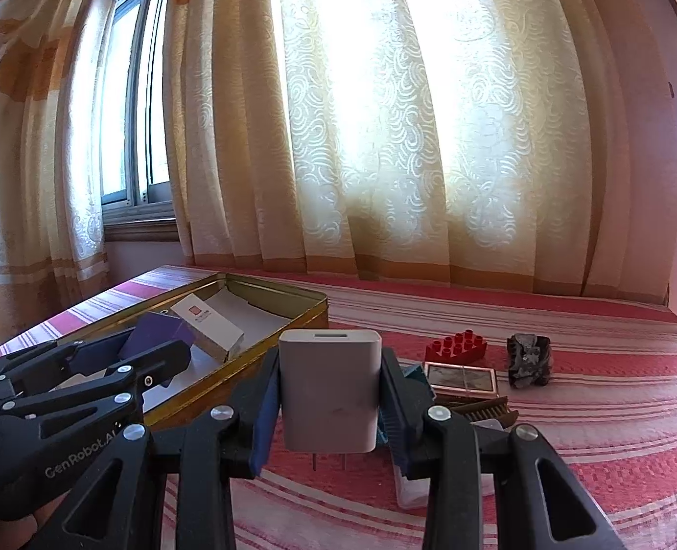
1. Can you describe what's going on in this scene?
A black gripper is holding up a pale, rounded block-like item above a surface covered in a red and white striped cloth. A gold-edged tray with small boxes sits to the left, and a few small objects, including a red toy brick, lie to the right. Patterned curtains hang in front of a bright window behind it all.
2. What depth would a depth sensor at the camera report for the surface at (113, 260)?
32.2 inches
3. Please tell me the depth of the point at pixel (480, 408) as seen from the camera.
8.1 inches
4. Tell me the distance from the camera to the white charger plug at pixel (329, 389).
4.1 inches
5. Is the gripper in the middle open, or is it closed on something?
Closed on a pale, rounded item
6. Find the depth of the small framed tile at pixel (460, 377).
9.5 inches
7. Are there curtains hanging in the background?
Yes, patterned cream and tan ones
